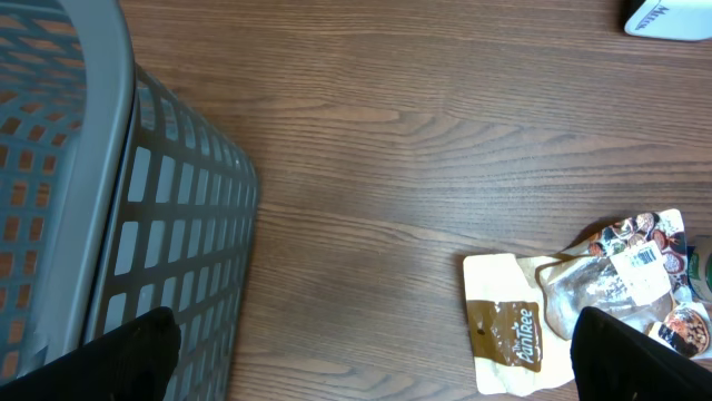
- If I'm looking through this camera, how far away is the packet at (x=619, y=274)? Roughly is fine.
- Around 33 cm.
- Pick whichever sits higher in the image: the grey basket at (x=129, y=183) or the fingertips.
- The grey basket at (x=129, y=183).
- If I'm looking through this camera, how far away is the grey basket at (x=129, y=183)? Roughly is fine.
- Around 16 cm.
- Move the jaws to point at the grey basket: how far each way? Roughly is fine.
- Left: 10 cm, up: 1 cm.
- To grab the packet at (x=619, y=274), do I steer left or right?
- Right.
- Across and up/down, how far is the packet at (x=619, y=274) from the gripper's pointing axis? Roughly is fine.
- Right: 24 cm, down: 13 cm.
